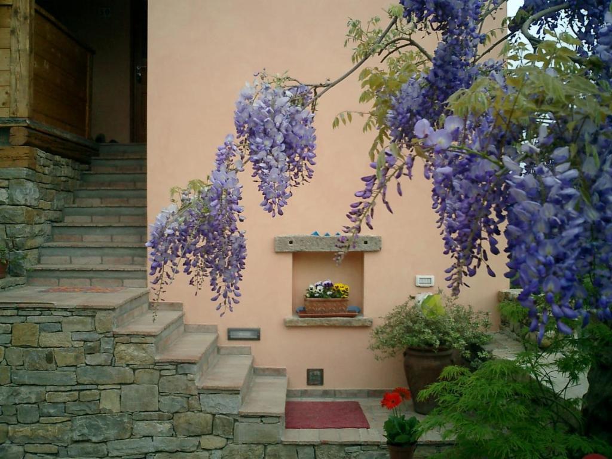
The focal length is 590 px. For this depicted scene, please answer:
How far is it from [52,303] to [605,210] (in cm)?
372

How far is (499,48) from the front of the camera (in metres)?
4.70

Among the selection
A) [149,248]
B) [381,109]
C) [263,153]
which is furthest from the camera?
[149,248]

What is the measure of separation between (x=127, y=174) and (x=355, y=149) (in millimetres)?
2316

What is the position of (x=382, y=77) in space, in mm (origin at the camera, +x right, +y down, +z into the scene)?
(209, -413, 1600)

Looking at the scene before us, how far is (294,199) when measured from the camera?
479 centimetres

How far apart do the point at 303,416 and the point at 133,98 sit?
413cm

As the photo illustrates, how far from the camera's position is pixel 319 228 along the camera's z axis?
480 cm

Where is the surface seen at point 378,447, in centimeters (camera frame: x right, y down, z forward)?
(47, 144, 388)

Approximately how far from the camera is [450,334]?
4219 mm

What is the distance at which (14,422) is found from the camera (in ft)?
12.9

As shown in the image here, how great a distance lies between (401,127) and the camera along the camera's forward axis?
58.2 inches

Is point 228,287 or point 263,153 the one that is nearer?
point 263,153

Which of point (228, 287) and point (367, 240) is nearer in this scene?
point (228, 287)

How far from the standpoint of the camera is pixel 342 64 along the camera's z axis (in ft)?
15.9

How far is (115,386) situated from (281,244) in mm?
1645

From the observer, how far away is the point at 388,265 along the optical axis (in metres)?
4.82

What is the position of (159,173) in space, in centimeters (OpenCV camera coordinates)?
(-121, -47, 486)

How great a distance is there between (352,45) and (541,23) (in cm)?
339

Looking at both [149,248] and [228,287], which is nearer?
[228,287]

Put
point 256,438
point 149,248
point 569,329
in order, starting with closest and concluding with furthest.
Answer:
1. point 569,329
2. point 256,438
3. point 149,248

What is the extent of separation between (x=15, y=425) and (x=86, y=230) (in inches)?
71.3

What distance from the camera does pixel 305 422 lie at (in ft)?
13.7
